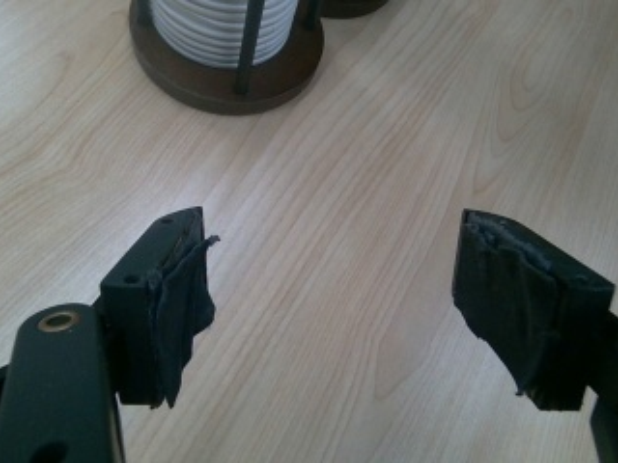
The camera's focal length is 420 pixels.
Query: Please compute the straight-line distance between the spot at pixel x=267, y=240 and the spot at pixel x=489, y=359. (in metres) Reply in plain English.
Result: They're about 0.122 m apart.
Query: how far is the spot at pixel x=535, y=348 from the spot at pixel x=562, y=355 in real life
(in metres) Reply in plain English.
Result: About 0.004 m apart.
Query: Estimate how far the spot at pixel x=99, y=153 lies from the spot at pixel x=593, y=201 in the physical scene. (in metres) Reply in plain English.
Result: 0.281 m or so.
